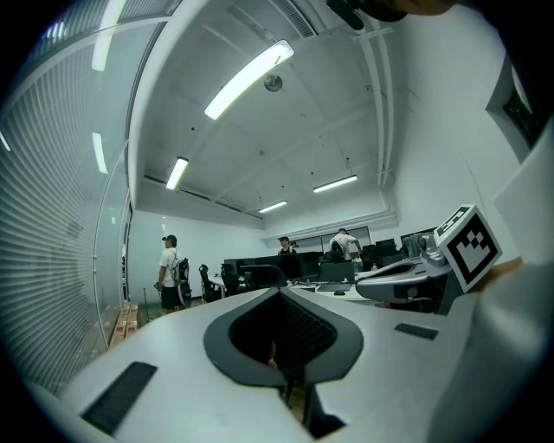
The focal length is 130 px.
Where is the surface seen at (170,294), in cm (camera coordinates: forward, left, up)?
(166.9, 178.4, -122.1)

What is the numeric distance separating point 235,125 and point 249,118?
323 mm

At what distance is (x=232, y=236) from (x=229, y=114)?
164.45 inches

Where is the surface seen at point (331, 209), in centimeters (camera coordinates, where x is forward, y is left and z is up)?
(454.3, -203.6, 45.5)

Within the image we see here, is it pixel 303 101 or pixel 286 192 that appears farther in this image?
pixel 286 192

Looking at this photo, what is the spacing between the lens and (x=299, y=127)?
2.316 metres

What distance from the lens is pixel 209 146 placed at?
2564 mm

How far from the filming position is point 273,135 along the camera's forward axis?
2488mm

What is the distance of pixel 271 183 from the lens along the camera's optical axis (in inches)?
167.21

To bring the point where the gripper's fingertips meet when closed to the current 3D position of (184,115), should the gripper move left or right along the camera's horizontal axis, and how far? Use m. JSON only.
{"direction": "left", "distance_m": 1.758}

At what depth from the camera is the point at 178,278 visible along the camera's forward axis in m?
1.796

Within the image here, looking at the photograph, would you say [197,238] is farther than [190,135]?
Yes

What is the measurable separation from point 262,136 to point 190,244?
12.080ft

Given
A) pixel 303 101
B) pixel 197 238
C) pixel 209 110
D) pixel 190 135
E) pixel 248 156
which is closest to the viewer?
pixel 209 110

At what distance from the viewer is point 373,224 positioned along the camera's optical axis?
3844 mm

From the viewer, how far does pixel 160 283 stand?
160.4 centimetres

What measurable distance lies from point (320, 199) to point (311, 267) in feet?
11.984

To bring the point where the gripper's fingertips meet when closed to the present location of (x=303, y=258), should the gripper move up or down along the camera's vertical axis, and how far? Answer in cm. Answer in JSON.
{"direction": "down", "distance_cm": 46.1}

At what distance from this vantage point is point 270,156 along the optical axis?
3.018m

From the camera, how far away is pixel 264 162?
3074 millimetres

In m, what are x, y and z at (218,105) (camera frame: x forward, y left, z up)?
(1.153, 0.674, 1.364)

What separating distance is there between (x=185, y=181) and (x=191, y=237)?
5.910ft

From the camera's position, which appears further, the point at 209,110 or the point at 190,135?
the point at 190,135

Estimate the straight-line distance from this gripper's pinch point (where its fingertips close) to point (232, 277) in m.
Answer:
2.065

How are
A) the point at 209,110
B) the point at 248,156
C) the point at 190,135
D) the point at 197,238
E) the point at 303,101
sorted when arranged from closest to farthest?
the point at 209,110, the point at 303,101, the point at 190,135, the point at 248,156, the point at 197,238

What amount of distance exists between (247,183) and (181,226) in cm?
249.8

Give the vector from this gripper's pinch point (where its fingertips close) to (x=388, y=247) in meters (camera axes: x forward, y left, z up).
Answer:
(1.717, -1.920, -0.375)
